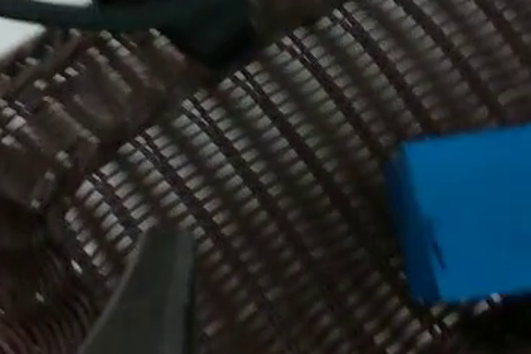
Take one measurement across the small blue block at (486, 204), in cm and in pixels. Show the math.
Real size ≈ 5.9 cm
Edges: (474, 133), (501, 293)
Size in the image = √((501 - 474)² + (293 - 133)²) = 162 px
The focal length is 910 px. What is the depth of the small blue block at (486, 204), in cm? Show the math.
Distance from the camera = focal length × real size / size in the image = 910 × 5.9 / 162 = 33.1 cm
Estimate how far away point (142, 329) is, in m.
0.09
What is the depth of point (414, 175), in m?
0.35
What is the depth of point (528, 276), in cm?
33.6
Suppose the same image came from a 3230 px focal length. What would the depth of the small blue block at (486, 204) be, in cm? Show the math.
Distance from the camera = focal length × real size / size in the image = 3230 × 5.9 / 162 = 117.6 cm
